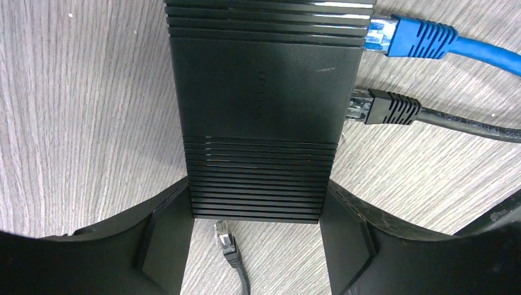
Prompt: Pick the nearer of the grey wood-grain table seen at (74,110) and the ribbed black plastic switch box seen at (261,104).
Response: ribbed black plastic switch box

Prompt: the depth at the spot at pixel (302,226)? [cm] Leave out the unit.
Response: 18.1

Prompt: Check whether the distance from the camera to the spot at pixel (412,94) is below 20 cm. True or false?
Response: true

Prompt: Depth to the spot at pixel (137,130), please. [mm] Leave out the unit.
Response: 139

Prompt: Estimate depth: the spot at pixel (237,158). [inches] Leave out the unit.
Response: 4.5

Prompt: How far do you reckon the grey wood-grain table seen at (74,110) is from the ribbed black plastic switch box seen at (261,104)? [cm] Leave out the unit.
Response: 10.1

